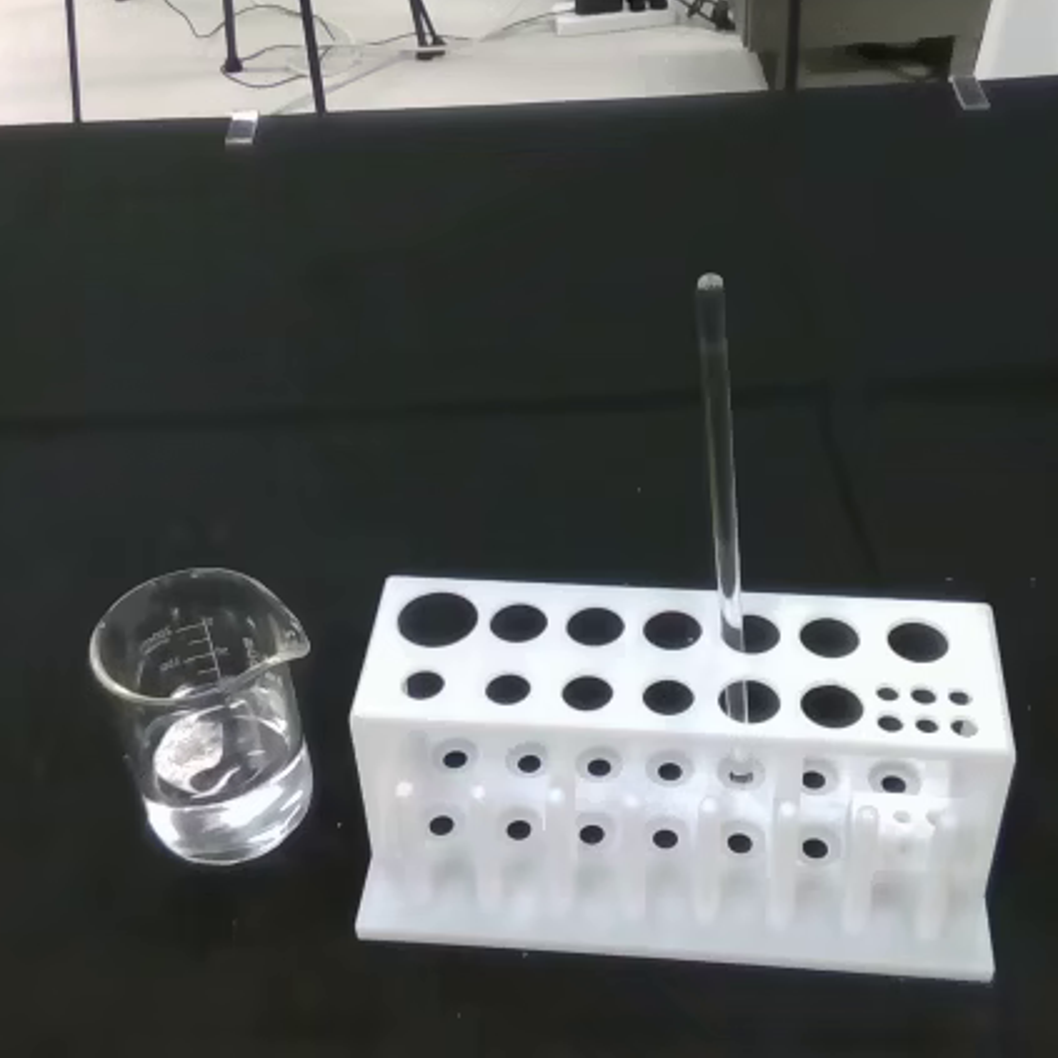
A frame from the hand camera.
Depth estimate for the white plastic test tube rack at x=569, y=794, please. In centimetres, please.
Roughly 54.1 centimetres

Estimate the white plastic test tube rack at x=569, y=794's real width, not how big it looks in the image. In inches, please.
Roughly 5.2 inches

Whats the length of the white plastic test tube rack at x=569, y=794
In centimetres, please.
Roughly 22.6 centimetres

